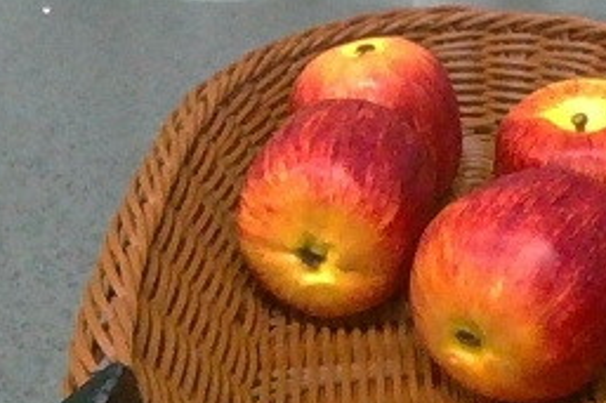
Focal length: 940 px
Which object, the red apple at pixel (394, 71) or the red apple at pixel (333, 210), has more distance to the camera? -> The red apple at pixel (394, 71), it's more distant.
